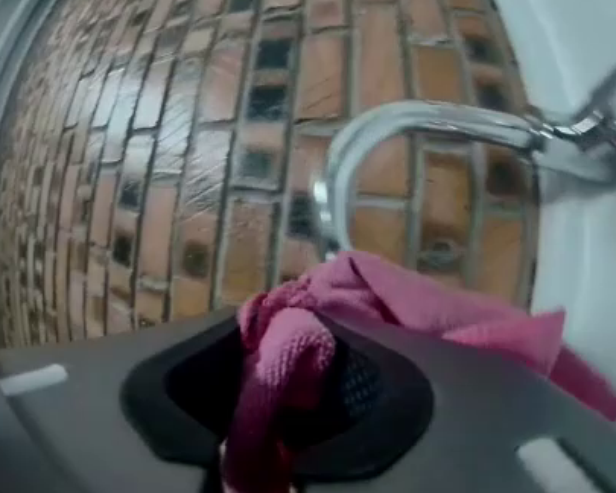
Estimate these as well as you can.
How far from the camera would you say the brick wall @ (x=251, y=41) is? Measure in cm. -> ~20.1 centimetres.
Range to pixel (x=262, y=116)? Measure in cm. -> ~20.9 centimetres.
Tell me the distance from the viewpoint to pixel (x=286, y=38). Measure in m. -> ~0.196 metres.
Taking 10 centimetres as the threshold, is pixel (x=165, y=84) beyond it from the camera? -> Yes.
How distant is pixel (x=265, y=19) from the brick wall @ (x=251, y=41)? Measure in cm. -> ~4.1 centimetres.
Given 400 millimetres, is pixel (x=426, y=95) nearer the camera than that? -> Yes.
